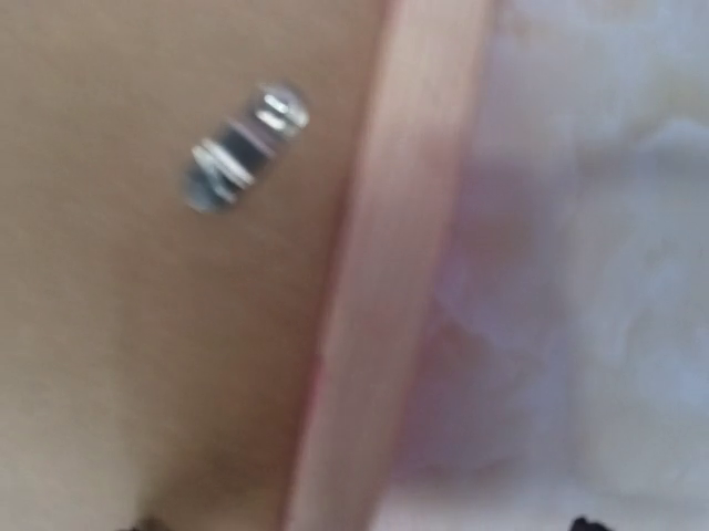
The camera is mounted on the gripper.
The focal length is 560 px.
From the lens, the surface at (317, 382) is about 10.3cm away.
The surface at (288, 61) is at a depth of 9.6cm.
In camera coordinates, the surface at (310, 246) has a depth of 10.1cm.
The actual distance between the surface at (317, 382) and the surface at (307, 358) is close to 0.5cm.
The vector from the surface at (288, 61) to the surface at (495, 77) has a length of 3.7cm.
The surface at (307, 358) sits 10.3cm from the camera.
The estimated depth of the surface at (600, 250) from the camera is 10.2cm.
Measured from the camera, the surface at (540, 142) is 10.0cm away.
